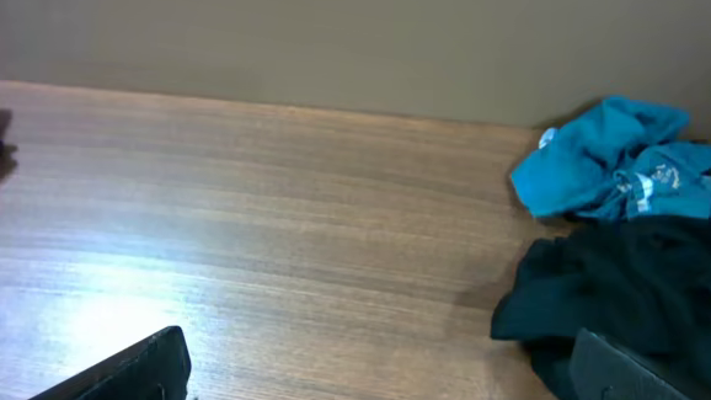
Operator: Is the blue garment near (613, 171) positioned to the left or right of the gripper in this frame?
Robot: right
Operator: Figure out whether the black garment near (668, 282) lies left or right of the hand.
Robot: right
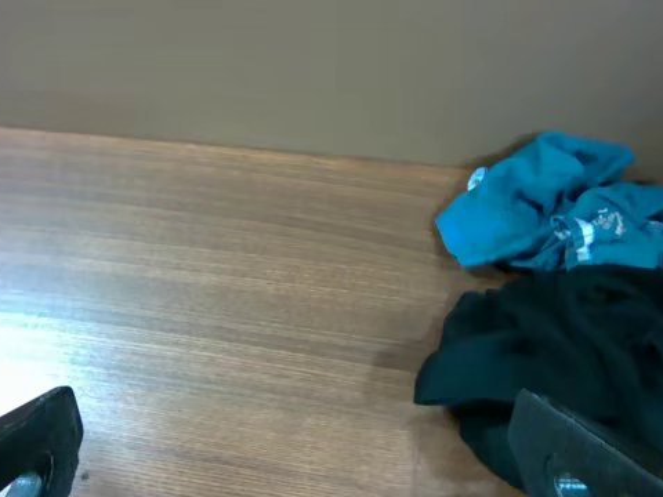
Operator: Is the black garment near (609, 337) positioned to the left or right of the gripper in this frame?
Robot: right
Operator: Figure out whether the blue garment near (549, 216) lies left or right of the hand.
Robot: right
